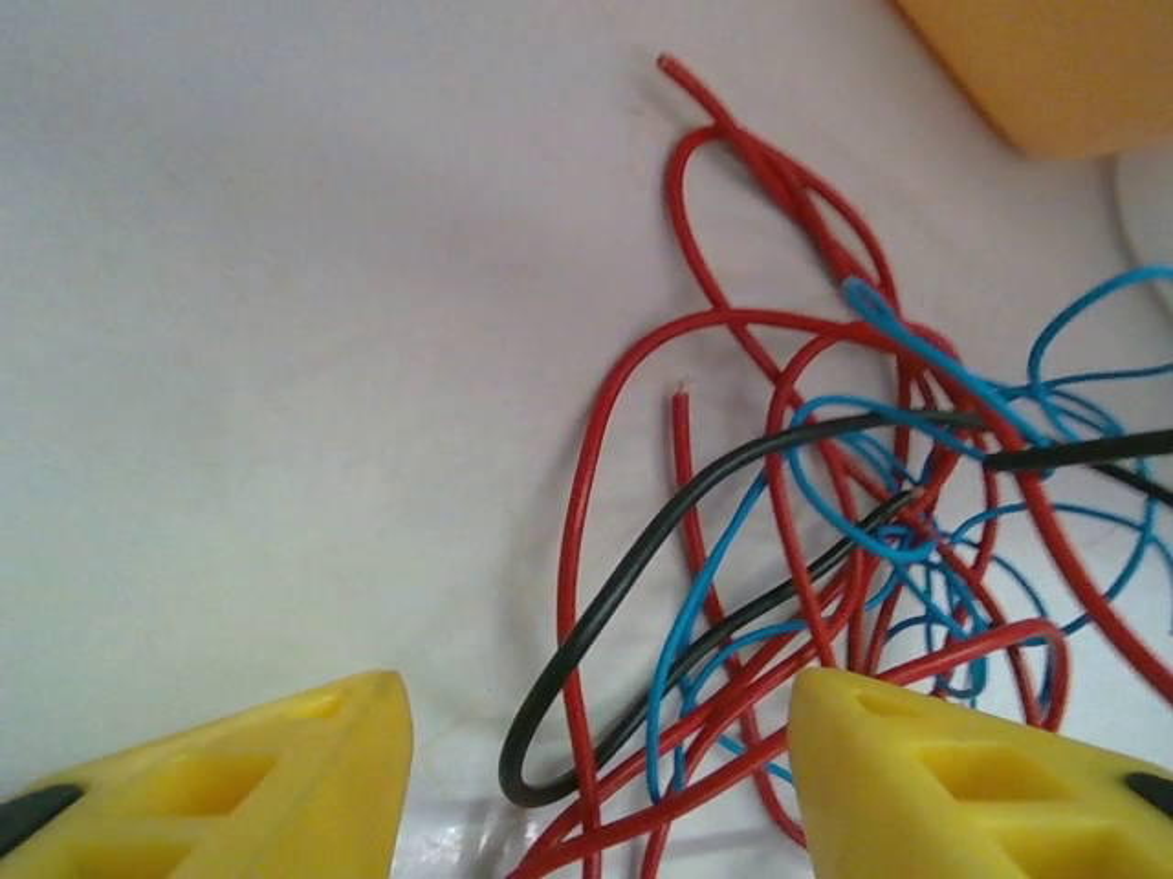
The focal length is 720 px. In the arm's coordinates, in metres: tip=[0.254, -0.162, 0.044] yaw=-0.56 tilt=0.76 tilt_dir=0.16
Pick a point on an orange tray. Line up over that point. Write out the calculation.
Orange tray: pixel (1065, 65)
Going straight down, the gripper lands at: (491, 655)
Error right in the image ~ 0.134 m
Error up in the image ~ 0.123 m
Image right, in the arm's axes = (cos(yaw), sin(yaw)) = (cos(-0.56), sin(-0.56)) = (0.847, -0.531)
Image up, in the arm's axes = (-sin(yaw), cos(yaw)) = (0.531, 0.847)
Move = error right * image right + error up * image up = 0.134 * (0.847, -0.531) + 0.123 * (0.531, 0.847) = (0.179, 0.033) m
New position = tip + move = (0.254, -0.162) + (0.179, 0.033) = (0.433, -0.129) m
Distance to move = sqrt(0.179**2 + 0.033**2) = 0.182 m
Lined up before the move (within 0.02 m)? 0.182 >= 0.02, so no
